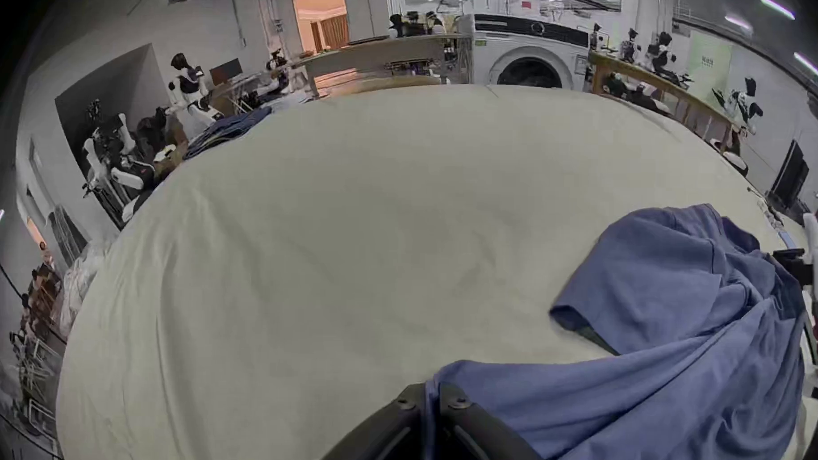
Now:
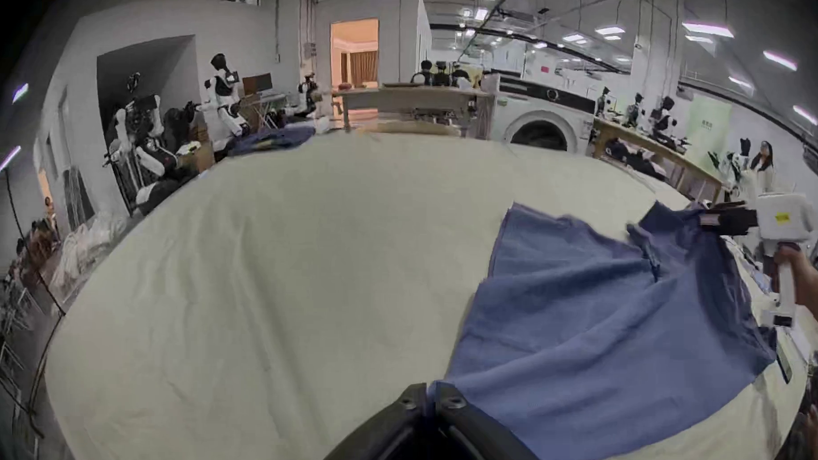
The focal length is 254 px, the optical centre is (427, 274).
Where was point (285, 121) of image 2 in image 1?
[259, 101]
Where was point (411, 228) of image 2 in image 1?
[341, 221]
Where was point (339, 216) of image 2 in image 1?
[260, 219]
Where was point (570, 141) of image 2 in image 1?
[564, 76]
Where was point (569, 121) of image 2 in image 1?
[560, 55]
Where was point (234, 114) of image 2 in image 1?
[205, 108]
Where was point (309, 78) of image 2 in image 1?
[276, 54]
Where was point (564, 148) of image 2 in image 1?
[558, 84]
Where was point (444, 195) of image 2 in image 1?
[397, 160]
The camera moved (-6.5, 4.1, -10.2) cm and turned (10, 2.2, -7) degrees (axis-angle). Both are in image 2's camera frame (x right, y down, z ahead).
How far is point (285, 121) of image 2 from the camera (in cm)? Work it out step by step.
In image 1: (259, 101)
Lens distortion: too large to triangulate
Depth by eye ≈ 287.7 cm
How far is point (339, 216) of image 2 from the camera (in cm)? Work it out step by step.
In image 1: (260, 219)
Lens distortion: too large to triangulate
Depth by eye ≈ 35.0 cm
